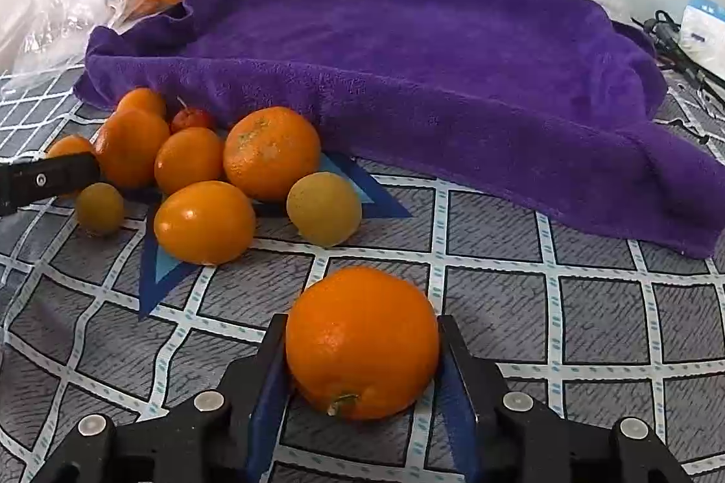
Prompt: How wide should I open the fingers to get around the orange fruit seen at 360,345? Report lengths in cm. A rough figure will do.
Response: 4 cm

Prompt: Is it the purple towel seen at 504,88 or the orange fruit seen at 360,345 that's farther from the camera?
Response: The purple towel

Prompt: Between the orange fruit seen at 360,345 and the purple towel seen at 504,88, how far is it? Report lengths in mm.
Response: 176 mm

